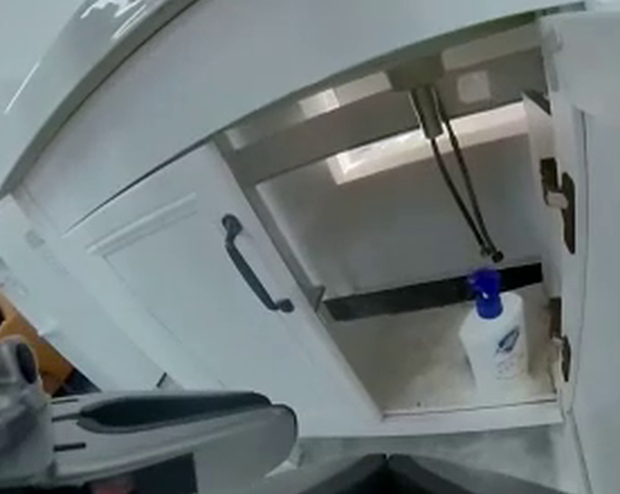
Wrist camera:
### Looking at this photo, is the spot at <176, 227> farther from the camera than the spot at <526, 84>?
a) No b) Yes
a

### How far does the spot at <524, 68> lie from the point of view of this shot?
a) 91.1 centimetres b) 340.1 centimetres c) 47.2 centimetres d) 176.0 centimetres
c

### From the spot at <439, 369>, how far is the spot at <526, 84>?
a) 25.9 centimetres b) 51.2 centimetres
b

